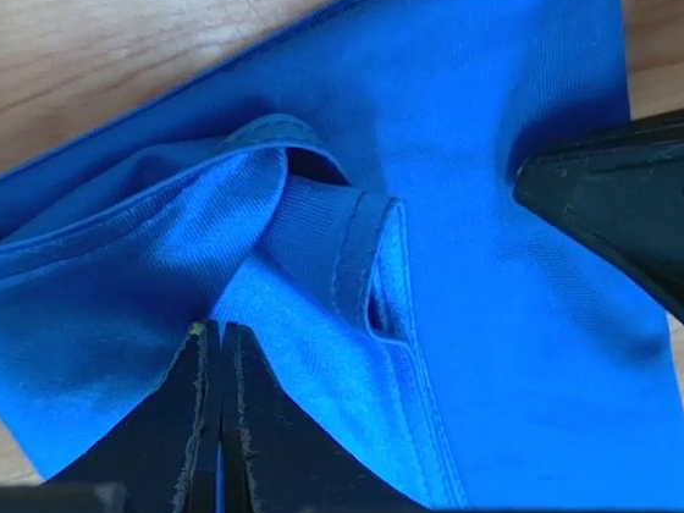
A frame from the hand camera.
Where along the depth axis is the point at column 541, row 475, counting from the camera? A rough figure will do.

approximately 24 cm

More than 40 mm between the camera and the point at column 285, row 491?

yes

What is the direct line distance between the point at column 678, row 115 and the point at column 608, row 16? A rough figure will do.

approximately 3 cm

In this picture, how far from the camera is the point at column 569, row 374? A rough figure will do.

approximately 22 cm

